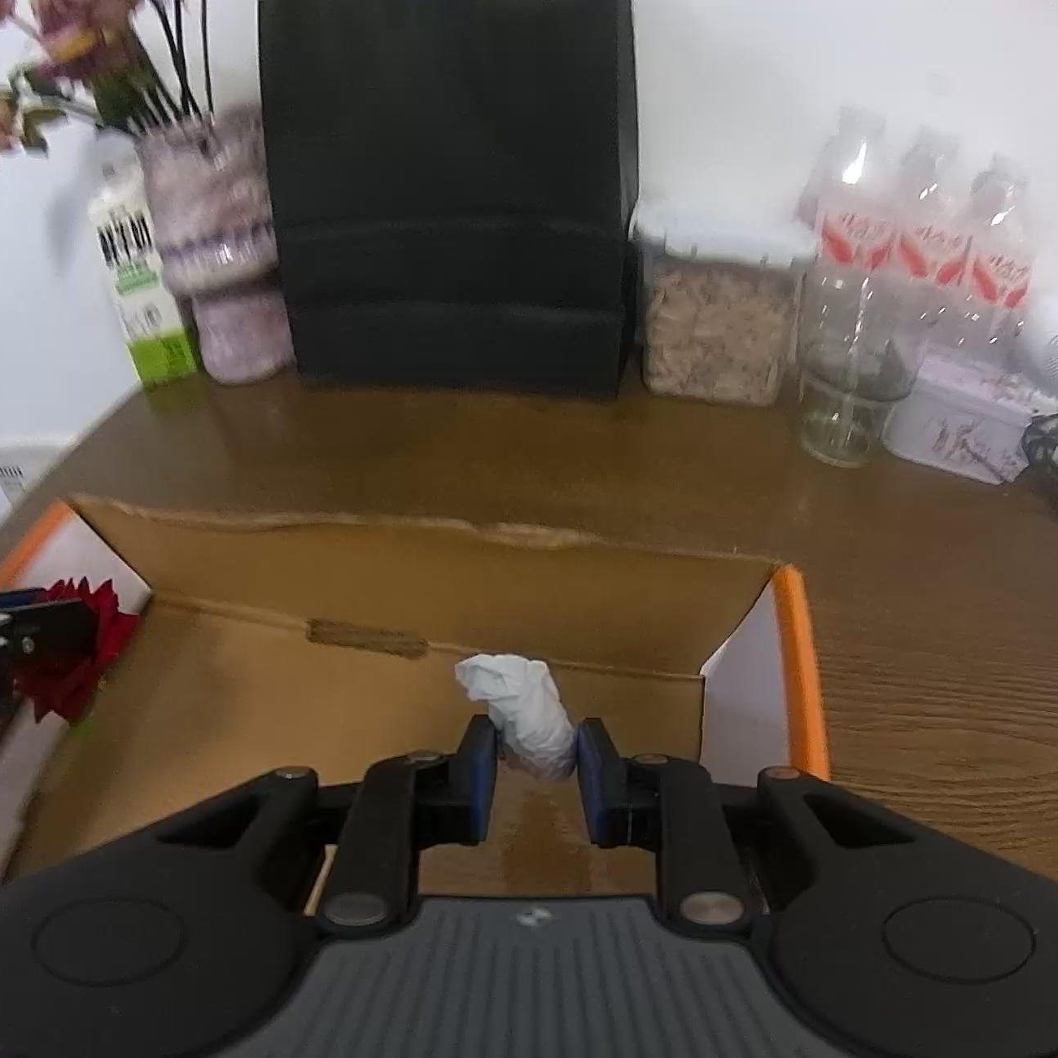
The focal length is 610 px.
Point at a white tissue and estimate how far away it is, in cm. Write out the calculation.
Pixel: (519, 692)
Edge pixels: (490, 655), (569, 774)
Size in the image = √((569 - 490)² + (774 - 655)²) = 143 px
Physical size ≈ 3.3 cm
Distance = focal length × physical size / size in the image = 610 × 3.3 / 143 = 14.1 cm
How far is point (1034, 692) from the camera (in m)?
0.223
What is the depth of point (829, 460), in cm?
34.7
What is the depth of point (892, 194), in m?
0.299
